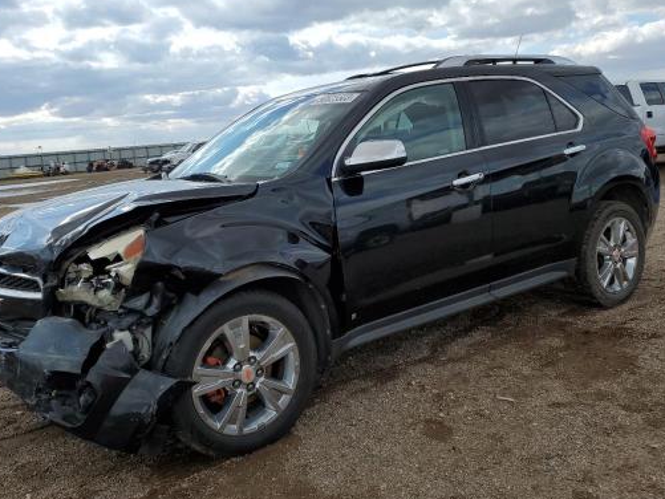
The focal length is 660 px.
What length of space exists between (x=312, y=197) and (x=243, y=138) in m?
1.08

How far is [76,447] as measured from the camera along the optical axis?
11.7 ft

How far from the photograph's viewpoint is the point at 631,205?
17.3 feet

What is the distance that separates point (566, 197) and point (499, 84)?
917mm

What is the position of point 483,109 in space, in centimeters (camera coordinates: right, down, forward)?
(99, -92, 435)

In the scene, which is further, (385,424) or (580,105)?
(580,105)

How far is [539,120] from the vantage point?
465 centimetres

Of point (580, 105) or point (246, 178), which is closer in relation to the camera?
point (246, 178)

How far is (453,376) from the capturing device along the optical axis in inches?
163

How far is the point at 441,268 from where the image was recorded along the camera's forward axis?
3997mm

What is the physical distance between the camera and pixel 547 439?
3.24 m

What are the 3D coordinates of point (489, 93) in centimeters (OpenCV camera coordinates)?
(104, -104, 441)

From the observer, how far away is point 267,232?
3.31 metres

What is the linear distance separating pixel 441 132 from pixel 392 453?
198 cm

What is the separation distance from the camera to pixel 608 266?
5094mm

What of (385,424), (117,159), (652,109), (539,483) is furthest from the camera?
(117,159)

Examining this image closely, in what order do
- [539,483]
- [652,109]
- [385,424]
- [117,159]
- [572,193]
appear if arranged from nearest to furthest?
1. [539,483]
2. [385,424]
3. [572,193]
4. [652,109]
5. [117,159]

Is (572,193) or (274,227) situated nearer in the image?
(274,227)

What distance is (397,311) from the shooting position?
3.87 m

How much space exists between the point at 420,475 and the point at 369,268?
1.14 m

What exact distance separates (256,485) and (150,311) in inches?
36.3

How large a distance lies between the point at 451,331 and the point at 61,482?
9.40ft

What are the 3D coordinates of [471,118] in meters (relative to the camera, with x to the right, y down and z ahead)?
(0.89, -0.84, 4.27)
